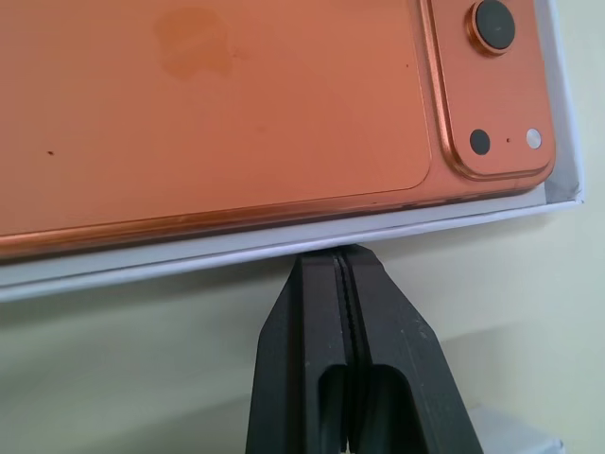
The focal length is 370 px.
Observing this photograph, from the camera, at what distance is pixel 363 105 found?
3.42 inches

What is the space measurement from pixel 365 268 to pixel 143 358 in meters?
0.06

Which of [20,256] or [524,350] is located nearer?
[20,256]

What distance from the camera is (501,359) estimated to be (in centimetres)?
12.5

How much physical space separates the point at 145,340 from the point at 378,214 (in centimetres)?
6.8

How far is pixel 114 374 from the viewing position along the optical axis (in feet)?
0.31

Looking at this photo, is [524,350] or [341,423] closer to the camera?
[341,423]

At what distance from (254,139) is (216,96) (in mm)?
12

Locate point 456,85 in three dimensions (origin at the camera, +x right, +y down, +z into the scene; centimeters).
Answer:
(4.1, -3.7, 9.6)

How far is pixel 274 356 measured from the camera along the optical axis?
2.41 inches

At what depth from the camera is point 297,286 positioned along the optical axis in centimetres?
7.4

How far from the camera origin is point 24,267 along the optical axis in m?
0.07

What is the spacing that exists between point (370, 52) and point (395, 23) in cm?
1.1

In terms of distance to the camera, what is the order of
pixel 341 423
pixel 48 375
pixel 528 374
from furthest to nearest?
pixel 528 374 → pixel 48 375 → pixel 341 423

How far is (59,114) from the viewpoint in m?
0.07

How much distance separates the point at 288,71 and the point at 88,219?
0.05 metres

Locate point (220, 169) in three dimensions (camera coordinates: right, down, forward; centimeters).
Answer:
(-1.6, -1.2, 7.7)

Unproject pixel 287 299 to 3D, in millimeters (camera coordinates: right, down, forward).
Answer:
(-2, 14, 73)

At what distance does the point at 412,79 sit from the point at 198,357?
9.0 cm

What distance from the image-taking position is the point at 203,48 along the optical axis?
0.08m

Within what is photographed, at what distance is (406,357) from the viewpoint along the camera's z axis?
5.9 centimetres

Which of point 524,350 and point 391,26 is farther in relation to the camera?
point 524,350

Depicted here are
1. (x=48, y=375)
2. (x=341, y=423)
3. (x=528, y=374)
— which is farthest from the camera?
(x=528, y=374)
